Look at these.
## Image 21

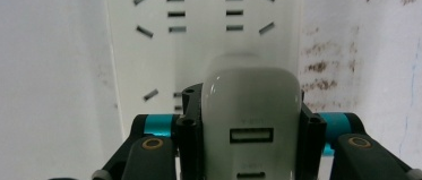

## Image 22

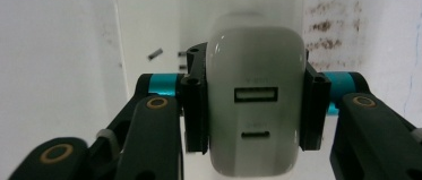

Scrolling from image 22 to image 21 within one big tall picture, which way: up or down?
up

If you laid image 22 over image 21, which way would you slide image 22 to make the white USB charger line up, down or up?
down

